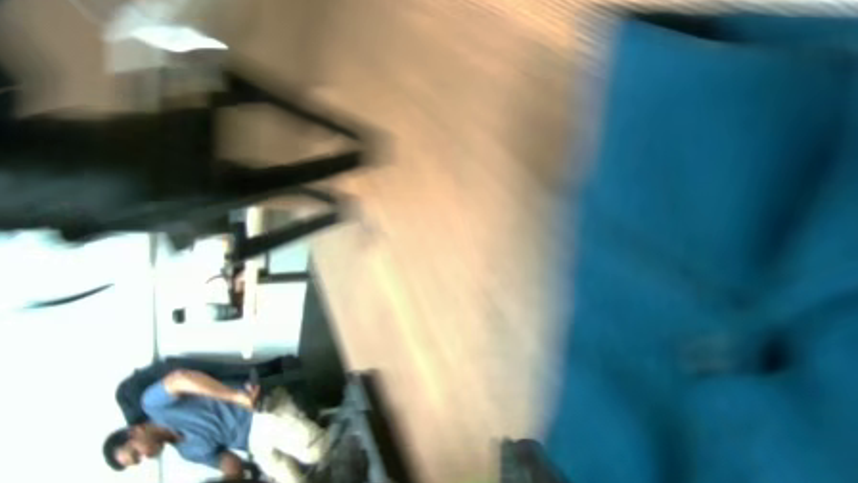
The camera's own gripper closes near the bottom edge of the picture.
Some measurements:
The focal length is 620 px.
- Please find the distance between the blue fabric at (803, 437) and the gripper's fingertips.
- 0.151 meters.
